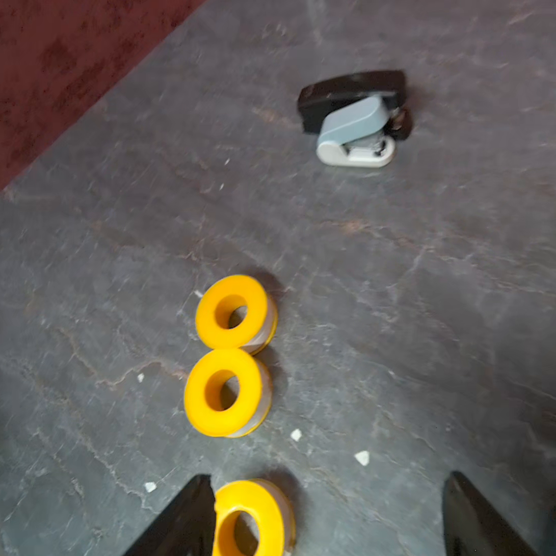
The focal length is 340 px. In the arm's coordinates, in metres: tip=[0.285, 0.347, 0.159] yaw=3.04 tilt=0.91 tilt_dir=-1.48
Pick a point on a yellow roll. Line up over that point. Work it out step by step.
Yellow roll: at (236, 291)
Going straight down, the gripper lands at: (377, 480)
Gap right in the picture ≈ -0.099 m
Gap up in the picture ≈ 0.123 m
Picture right, in the arm's axes = (cos(yaw), sin(yaw)) = (cos(3.04), sin(3.04)) = (-0.995, 0.101)
Picture up, in the arm's axes = (-sin(yaw), cos(yaw)) = (-0.101, -0.995)
Move = gap right × picture right + gap up × picture up = -0.099 × (-0.995, 0.101) + 0.123 × (-0.101, -0.995) = (0.086, -0.132) m
Goal = tip + move = (0.285, 0.347) + (0.086, -0.132) = (0.371, 0.215) m
Distance to move = √(0.086² + (-0.132)²) = 0.158 m
Lined up to begin with (within 0.02 m)? 0.158 ≥ 0.02, so no
